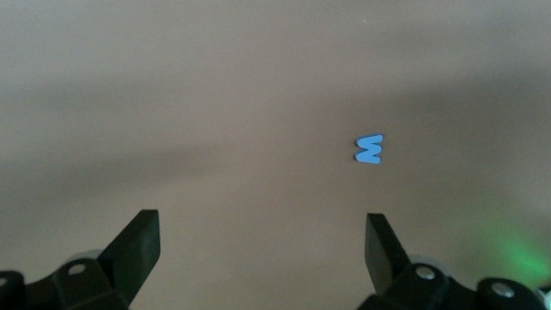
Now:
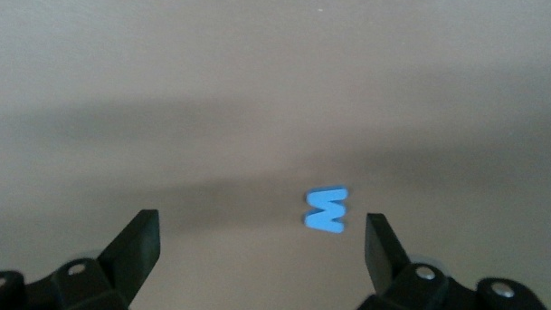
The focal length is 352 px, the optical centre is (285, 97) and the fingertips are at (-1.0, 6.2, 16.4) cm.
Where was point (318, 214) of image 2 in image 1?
[363, 152]
